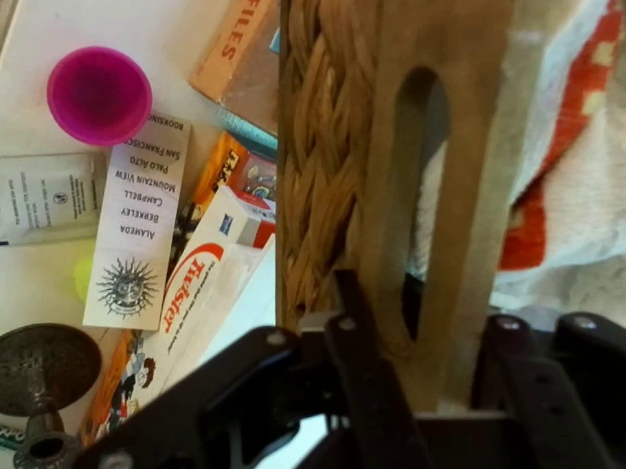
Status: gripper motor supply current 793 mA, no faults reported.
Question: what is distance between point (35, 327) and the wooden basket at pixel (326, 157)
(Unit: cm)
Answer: 32.5 cm

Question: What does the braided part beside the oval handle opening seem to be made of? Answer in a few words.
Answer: Woven wicker or similar fiber

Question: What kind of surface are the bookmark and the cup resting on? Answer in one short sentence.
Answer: They are resting on a plain, whitish surface.

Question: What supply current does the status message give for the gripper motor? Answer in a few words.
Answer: 793 mA

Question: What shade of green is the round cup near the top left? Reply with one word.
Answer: Magenta

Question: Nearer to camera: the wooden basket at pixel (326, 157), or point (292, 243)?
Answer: the wooden basket at pixel (326, 157)

